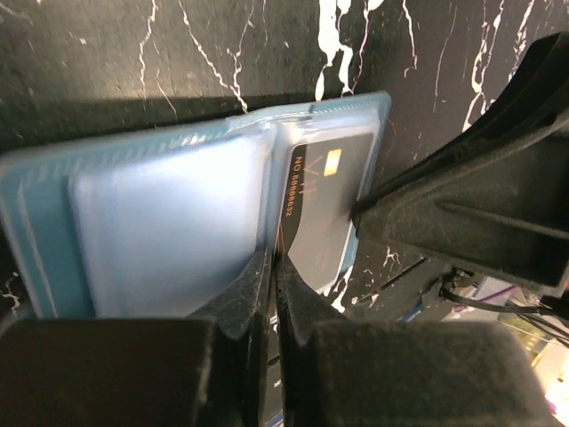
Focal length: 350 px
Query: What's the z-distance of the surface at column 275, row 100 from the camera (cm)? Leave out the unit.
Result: 13.2
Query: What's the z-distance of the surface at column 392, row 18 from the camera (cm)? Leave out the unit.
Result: 15.1
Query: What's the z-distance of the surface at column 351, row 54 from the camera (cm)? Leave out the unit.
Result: 14.6
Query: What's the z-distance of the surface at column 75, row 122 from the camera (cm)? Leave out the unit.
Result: 9.4
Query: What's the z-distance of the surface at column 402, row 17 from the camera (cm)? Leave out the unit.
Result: 15.5
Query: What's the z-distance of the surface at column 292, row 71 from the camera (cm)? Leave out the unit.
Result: 13.1
